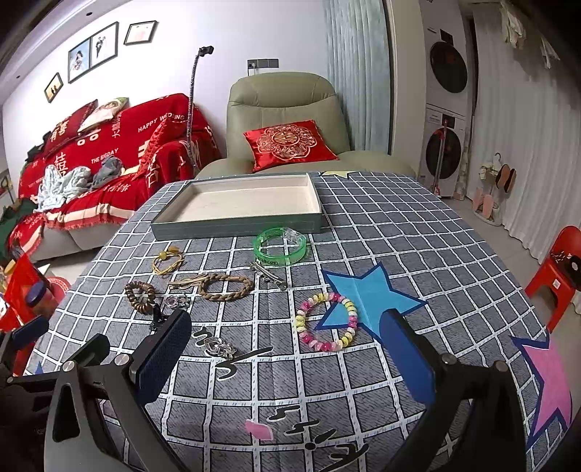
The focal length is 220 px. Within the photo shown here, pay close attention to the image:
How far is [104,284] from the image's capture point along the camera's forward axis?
26.6 cm

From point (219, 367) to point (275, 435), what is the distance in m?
0.081

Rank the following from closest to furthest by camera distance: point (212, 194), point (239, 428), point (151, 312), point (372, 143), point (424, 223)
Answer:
1. point (239, 428)
2. point (151, 312)
3. point (424, 223)
4. point (212, 194)
5. point (372, 143)

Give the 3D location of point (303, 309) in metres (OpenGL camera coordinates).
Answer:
(0.020, -0.063, -0.223)

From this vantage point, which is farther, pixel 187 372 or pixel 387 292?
pixel 387 292

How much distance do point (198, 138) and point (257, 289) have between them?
1391 mm

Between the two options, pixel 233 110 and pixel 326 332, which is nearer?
pixel 326 332

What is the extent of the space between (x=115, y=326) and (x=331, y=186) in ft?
1.665

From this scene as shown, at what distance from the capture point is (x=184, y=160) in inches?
36.38

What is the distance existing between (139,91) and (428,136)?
2.470m

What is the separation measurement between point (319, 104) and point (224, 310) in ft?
4.753

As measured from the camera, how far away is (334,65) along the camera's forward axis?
1264 mm

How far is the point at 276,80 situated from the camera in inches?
45.25

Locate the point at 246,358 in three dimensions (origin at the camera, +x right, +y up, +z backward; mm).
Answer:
(-35, -101, -186)

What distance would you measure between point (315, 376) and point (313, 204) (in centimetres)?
30.1

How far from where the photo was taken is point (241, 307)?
236 millimetres

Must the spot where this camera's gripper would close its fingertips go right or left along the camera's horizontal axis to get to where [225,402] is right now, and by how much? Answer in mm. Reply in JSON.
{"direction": "left", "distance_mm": 50}

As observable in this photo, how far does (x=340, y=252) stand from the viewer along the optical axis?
305 millimetres

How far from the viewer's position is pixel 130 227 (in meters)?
0.393

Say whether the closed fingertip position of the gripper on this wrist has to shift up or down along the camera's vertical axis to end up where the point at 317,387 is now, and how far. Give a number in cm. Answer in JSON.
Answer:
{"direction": "down", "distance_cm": 8.0}

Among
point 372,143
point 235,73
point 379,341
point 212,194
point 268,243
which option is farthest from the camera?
point 235,73

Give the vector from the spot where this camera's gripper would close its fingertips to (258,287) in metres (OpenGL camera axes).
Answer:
(-0.032, -0.010, -0.130)

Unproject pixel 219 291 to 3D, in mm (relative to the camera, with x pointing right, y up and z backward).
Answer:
(-78, -51, -257)

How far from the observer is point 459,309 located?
0.204 meters

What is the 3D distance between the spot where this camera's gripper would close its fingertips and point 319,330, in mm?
97

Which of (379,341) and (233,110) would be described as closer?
(379,341)

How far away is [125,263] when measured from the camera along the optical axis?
12.10 inches
